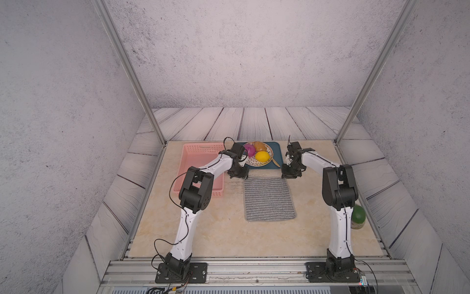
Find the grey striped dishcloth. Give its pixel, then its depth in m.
(266, 199), 0.958 m
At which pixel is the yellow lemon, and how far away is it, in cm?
(261, 156), 110.0 cm
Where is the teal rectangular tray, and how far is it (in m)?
(277, 147), 1.185 m
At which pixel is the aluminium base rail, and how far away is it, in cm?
(375, 272), 75.5 cm
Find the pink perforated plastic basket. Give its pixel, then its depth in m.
(198, 154), 1.153 m
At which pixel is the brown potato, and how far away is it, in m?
(260, 146), 1.138 m
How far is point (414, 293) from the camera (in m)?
0.706
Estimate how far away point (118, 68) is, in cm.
84.2
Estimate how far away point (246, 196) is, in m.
0.973
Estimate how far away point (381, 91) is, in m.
0.888
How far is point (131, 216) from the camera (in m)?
0.929
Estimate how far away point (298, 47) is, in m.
0.843
